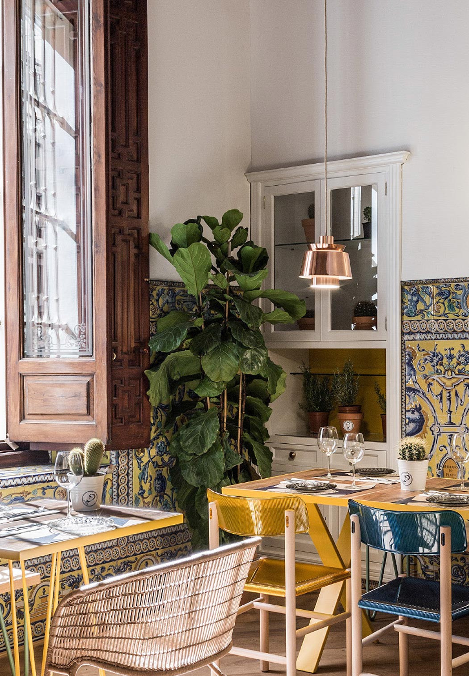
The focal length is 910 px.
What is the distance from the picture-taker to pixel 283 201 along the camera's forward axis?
582 centimetres

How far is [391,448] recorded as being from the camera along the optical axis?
5238 mm

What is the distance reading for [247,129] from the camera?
19.9ft

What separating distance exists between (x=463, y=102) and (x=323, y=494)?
248 cm

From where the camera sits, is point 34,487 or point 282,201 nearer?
point 34,487

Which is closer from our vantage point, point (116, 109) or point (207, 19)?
point (116, 109)

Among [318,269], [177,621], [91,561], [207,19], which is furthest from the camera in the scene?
[207,19]

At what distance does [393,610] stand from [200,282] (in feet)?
7.42

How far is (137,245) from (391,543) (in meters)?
2.34

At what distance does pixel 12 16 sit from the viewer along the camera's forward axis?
4.86 metres

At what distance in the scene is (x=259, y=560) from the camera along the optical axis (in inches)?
157

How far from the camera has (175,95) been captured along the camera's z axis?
5465 millimetres

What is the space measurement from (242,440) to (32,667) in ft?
5.69

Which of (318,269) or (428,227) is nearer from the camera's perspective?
(318,269)

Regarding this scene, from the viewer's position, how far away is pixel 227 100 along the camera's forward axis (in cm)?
589

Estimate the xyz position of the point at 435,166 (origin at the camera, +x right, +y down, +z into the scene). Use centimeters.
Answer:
(114, -97, 511)

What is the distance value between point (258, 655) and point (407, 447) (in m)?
1.06

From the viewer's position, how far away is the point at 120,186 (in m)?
4.81

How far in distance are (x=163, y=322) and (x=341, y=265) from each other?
1335 mm

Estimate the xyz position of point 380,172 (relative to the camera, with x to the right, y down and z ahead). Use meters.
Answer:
(0.86, -0.97, 5.32)

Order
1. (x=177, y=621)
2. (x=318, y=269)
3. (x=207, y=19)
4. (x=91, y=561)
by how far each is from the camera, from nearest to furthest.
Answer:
(x=177, y=621) < (x=318, y=269) < (x=91, y=561) < (x=207, y=19)

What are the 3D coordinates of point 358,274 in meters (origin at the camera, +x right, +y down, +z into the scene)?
(0.74, -0.38, 5.40)

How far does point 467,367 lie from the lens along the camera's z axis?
16.2ft
